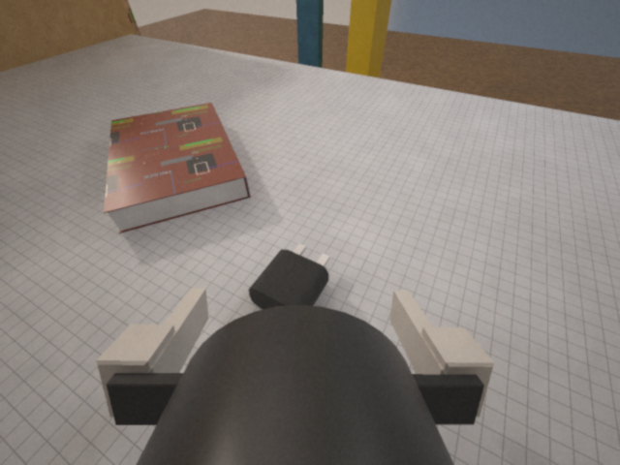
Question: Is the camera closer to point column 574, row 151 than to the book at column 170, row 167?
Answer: No.

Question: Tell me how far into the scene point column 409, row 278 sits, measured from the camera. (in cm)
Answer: 23.2 cm.

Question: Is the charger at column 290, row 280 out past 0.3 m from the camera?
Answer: No.

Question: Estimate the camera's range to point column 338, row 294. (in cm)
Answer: 22.2 cm.

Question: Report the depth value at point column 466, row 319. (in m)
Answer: 0.208 m.

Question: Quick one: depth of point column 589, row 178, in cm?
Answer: 31.7 cm.

